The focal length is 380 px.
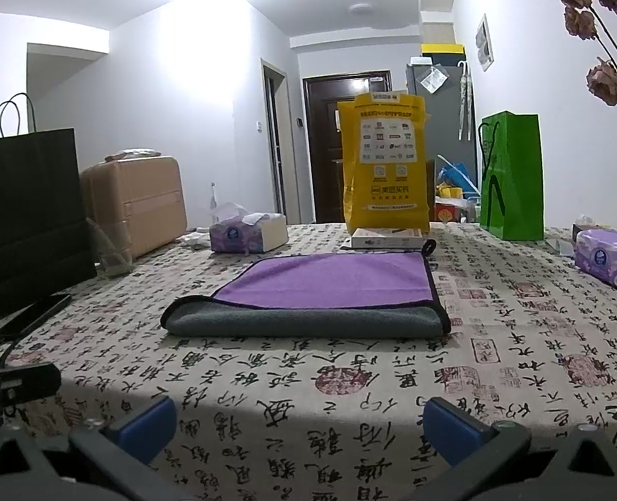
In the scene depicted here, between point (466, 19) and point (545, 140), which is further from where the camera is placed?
point (466, 19)

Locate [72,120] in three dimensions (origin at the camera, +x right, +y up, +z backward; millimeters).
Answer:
(-2502, 1520, -3390)

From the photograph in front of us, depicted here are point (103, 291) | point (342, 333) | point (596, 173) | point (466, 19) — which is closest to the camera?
point (342, 333)

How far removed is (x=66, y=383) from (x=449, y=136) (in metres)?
3.381

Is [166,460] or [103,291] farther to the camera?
[103,291]

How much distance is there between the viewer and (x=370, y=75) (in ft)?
15.323

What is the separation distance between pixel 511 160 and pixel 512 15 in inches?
56.05

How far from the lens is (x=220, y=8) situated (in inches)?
114.44

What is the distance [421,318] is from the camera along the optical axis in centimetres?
34.0

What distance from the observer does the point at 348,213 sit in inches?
33.52

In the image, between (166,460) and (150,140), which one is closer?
(166,460)

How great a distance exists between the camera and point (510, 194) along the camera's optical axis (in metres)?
0.702

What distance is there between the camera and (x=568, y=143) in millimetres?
1129

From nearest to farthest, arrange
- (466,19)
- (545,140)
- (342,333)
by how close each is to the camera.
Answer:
1. (342,333)
2. (545,140)
3. (466,19)

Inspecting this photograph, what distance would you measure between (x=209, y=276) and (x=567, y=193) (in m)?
1.314

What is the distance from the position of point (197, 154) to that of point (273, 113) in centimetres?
137.2

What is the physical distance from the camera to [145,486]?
0.055m

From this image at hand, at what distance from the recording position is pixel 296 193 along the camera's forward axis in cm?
476.5

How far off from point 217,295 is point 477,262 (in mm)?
410

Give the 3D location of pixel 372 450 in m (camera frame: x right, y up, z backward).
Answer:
(0.044, -0.133, -0.227)

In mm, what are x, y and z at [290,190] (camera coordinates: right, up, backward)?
(-221, 739, -4609)

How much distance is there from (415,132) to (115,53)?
3.704 meters

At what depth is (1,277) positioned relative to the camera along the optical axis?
51.6 centimetres
